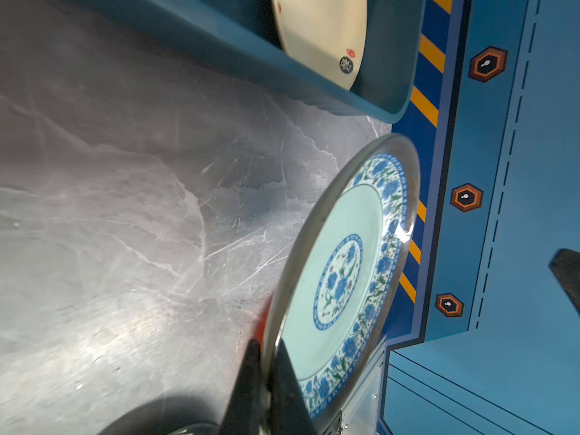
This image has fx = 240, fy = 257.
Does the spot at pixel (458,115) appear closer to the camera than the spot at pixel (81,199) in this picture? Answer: No
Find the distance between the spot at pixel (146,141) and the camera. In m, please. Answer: It's 0.142 metres away.
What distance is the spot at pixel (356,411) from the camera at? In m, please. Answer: I'd say 0.530 metres.
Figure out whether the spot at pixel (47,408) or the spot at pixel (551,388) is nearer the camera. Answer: Closer: the spot at pixel (47,408)
